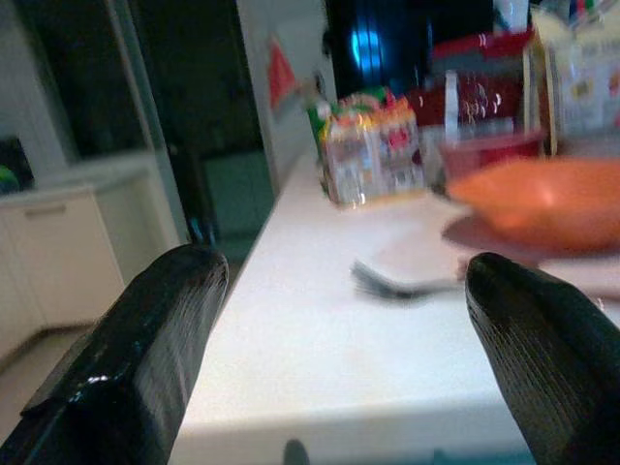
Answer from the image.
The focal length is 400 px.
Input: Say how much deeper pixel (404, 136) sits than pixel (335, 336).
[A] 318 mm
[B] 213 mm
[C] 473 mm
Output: A
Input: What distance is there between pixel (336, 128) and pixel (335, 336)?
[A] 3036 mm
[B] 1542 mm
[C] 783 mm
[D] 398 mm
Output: D
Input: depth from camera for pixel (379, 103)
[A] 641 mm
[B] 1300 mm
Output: A
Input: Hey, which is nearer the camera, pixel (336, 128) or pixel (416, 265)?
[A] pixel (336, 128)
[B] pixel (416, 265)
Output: B
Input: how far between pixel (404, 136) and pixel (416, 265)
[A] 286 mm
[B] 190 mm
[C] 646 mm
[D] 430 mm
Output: A
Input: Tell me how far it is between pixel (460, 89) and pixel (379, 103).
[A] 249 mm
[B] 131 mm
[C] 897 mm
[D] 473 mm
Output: B
